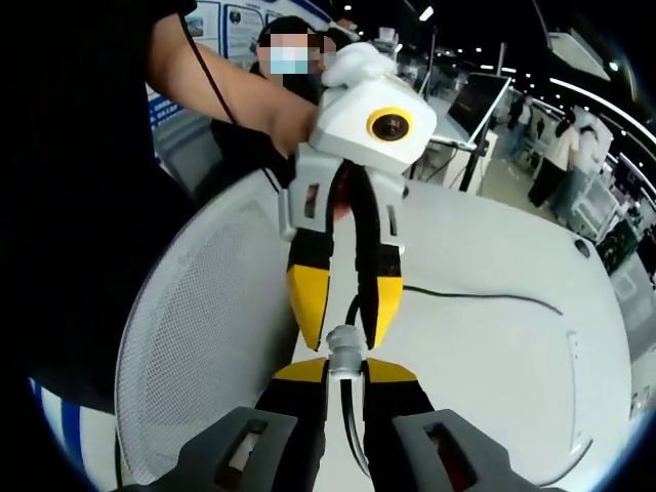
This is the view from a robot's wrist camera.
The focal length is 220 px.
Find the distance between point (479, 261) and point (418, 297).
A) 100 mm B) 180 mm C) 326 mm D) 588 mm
B

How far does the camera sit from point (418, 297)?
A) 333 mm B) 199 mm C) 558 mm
A

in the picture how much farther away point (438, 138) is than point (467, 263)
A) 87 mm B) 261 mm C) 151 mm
A

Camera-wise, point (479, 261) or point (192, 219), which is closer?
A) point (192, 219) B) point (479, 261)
A

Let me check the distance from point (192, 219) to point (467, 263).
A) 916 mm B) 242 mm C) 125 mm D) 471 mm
D

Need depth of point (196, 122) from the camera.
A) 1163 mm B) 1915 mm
A

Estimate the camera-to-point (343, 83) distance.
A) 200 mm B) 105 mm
B

